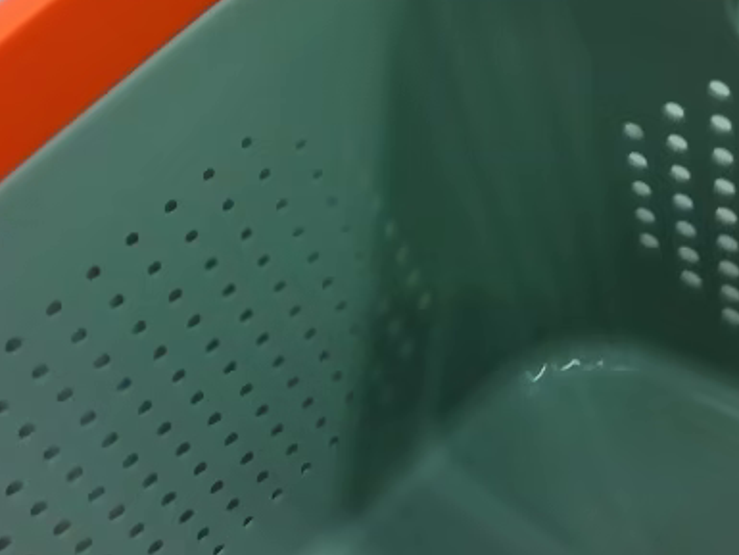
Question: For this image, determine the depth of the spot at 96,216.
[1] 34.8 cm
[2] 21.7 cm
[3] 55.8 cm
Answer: 2

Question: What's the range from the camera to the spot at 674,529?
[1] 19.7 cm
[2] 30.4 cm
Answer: 2

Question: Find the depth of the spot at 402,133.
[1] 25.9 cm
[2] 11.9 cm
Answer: 1

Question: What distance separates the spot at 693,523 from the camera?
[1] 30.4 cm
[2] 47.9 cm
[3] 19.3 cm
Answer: 1

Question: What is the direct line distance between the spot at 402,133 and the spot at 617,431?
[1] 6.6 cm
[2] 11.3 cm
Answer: 2

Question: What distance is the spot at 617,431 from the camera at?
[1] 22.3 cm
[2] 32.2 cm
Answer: 2

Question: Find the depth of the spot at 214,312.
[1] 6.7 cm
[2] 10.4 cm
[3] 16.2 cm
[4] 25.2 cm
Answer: 4

